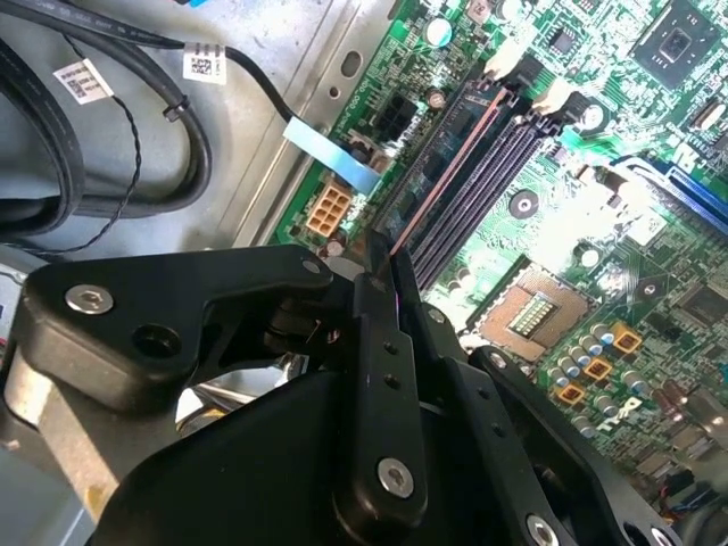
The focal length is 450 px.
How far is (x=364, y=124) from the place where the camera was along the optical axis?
16.2cm

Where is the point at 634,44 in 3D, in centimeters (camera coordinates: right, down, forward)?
(9.4, -7.9, 15.4)

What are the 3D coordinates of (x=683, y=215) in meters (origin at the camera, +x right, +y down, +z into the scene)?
(0.132, -0.023, 0.183)

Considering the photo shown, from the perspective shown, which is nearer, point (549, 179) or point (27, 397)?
point (27, 397)

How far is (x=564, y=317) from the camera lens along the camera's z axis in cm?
20.3

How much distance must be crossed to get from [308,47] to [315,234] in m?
0.07

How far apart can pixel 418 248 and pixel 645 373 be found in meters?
0.14

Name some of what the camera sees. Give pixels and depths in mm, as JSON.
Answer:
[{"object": "ram", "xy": [446, 175], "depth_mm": 160}]

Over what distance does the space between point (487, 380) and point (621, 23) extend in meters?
0.14

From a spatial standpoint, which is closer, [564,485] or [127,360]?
[127,360]

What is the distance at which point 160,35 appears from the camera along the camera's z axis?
14.8cm

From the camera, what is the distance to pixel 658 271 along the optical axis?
0.641 ft

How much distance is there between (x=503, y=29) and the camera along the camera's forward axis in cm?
15.0

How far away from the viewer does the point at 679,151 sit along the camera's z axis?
6.75 inches

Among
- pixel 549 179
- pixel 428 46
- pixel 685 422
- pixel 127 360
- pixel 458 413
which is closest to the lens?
pixel 127 360

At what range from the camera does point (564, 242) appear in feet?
0.61

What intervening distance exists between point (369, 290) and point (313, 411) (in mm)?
49

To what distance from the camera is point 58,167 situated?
148 mm
